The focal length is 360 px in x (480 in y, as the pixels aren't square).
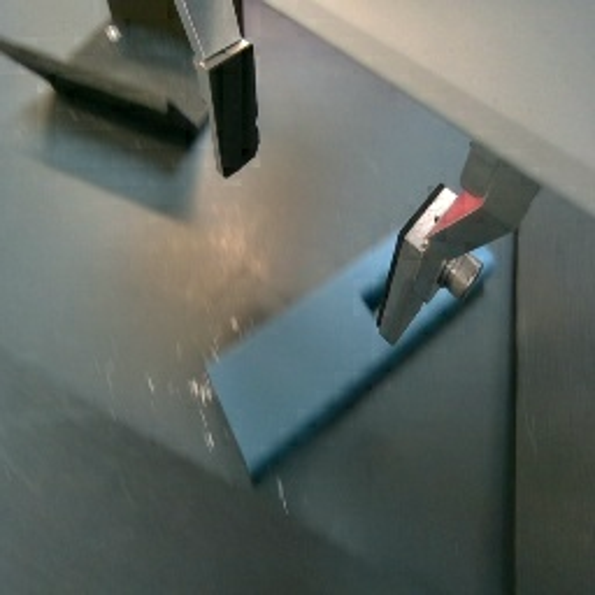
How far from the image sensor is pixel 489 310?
0.634 ft

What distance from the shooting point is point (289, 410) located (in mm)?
149

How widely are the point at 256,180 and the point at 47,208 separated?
12.4 cm

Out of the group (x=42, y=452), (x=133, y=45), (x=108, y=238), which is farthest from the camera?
(x=133, y=45)

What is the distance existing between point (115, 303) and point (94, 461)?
7.5 cm

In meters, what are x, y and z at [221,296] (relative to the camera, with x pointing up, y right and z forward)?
(0.000, -0.036, 0.190)

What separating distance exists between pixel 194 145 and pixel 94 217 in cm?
7.2

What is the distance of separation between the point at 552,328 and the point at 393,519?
0.326ft

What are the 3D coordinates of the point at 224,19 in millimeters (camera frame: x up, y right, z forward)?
(75, -24, 130)

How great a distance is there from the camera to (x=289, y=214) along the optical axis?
8.57 inches

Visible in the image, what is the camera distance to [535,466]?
0.469 ft

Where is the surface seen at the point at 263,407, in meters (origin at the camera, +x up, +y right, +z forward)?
(-0.034, -0.011, 0.149)

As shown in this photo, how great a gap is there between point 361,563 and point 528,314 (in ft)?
0.399

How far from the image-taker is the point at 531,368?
0.164 meters

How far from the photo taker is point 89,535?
0.337 ft

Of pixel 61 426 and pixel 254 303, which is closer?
pixel 61 426

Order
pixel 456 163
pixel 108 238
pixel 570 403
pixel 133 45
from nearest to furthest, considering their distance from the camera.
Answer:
pixel 570 403
pixel 108 238
pixel 456 163
pixel 133 45

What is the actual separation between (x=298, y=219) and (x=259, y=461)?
0.114 metres

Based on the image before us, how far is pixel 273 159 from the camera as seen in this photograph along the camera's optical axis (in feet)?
0.786

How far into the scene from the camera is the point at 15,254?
196 millimetres

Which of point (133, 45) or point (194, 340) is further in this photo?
point (133, 45)

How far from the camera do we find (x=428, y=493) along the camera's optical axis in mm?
151
